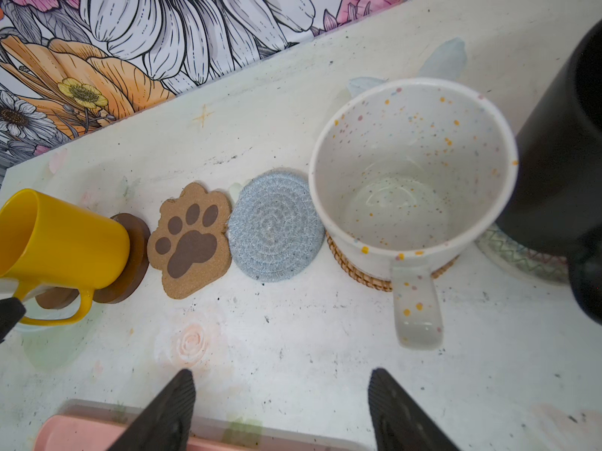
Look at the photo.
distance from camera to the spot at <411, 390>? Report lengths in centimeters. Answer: 18.1 cm
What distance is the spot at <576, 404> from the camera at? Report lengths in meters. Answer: 0.157 m
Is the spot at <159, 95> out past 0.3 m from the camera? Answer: yes
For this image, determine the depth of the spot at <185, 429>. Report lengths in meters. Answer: 0.077 m
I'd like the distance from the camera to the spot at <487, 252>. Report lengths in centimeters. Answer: 19.1 cm
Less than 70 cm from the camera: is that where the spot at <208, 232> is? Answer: yes
